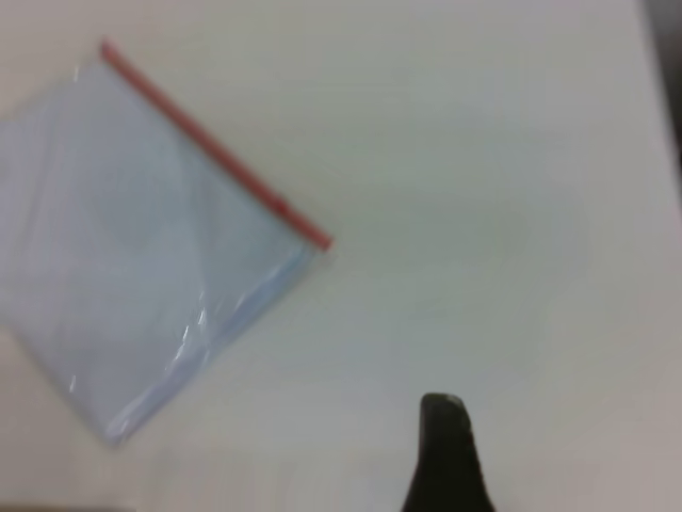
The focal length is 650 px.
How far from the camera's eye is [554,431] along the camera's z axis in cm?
49.1

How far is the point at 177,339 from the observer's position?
0.521 meters

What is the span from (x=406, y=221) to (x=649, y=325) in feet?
0.689

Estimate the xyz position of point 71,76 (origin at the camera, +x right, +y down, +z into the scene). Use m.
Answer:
(-0.248, -0.175, 0.618)

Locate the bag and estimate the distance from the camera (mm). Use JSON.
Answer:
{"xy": [150, 266], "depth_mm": 544}

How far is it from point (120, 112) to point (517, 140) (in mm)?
362

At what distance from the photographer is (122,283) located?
539mm

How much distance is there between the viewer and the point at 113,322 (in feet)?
1.728

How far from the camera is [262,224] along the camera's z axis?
0.556m

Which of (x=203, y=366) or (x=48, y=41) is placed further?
(x=48, y=41)

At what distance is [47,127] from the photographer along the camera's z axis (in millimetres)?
596

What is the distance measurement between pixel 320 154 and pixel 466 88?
15.2 cm

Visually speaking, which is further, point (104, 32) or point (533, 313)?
point (104, 32)

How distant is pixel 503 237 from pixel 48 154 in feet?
1.337

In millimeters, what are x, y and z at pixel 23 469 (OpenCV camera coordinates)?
(-232, 156, 489)

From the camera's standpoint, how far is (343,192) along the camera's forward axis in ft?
1.862

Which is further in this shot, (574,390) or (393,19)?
(393,19)

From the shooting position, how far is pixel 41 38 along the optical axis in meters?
0.635
